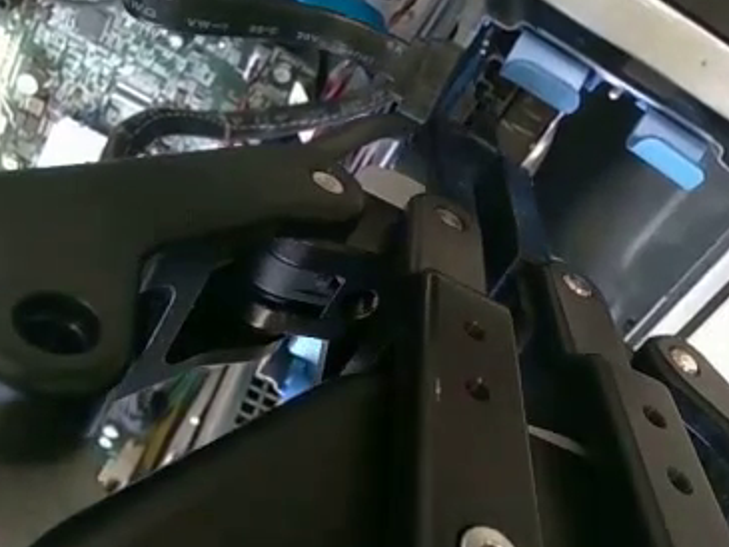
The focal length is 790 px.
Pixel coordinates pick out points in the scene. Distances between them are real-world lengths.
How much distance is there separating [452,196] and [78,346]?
0.258 ft

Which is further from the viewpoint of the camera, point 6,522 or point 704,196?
point 704,196

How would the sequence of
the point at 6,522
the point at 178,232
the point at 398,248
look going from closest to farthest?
1. the point at 6,522
2. the point at 178,232
3. the point at 398,248

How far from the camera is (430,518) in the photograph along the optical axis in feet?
0.222

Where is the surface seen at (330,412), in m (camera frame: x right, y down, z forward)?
(-0.003, 0.014, 0.085)

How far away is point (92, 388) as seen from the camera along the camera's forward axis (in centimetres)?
7.0

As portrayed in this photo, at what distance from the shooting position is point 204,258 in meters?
0.096

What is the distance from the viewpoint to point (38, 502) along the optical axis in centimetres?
7.0

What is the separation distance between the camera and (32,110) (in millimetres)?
328

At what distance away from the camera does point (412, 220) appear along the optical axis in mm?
116

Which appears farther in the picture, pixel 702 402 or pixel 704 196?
pixel 704 196

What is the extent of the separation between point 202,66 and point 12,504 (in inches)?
10.34

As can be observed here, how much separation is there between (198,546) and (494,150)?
11.0 centimetres

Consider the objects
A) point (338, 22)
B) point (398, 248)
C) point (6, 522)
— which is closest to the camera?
point (6, 522)

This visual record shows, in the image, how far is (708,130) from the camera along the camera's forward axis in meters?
0.156

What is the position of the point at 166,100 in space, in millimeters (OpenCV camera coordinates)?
(-79, -70, 320)

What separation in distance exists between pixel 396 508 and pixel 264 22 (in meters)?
0.116

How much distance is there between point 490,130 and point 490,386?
91mm

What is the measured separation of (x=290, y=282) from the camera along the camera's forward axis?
109mm

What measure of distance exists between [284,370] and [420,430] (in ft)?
0.421

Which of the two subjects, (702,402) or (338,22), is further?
(338,22)

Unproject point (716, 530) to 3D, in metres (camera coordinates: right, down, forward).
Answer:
(0.036, 0.026, 0.080)

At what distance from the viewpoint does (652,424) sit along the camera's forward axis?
9.2 centimetres
